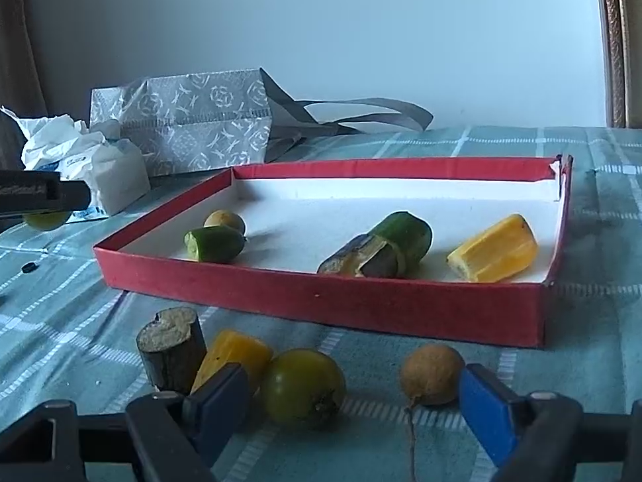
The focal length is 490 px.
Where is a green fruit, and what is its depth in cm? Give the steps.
Location: (303, 389)
Edge pixels: (260, 388), (345, 388)
Span in pixels = 345 - 260 = 85 px
True span ≈ 3.4 cm
Depth = focal length * true span / span in pixels = 490 * 3.4 / 85 = 19.6 cm
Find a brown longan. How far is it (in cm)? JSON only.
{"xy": [432, 374], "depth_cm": 19.3}
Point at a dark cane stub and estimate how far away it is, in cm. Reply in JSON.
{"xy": [173, 351], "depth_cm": 21.9}
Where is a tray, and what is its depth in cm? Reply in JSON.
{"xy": [318, 301], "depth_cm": 25.3}
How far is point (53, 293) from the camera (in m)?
0.362
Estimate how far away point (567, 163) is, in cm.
34.1
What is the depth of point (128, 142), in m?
0.551
